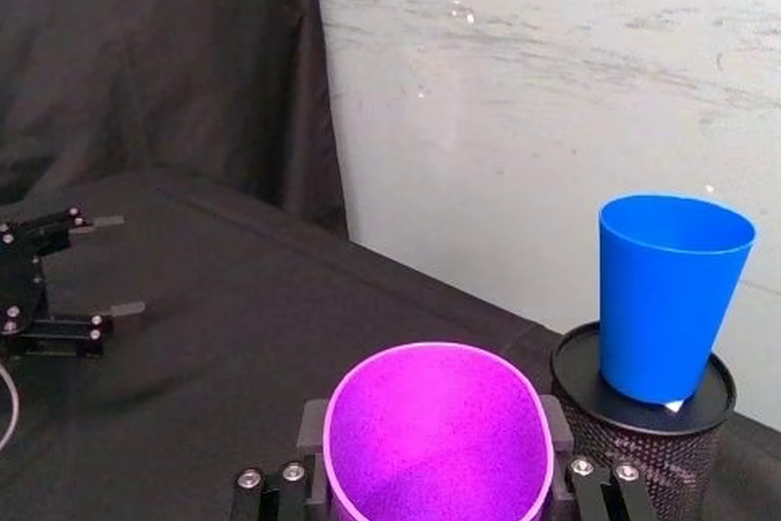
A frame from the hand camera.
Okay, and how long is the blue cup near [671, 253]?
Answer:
0.093 m.
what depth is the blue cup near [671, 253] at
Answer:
0.248 m.
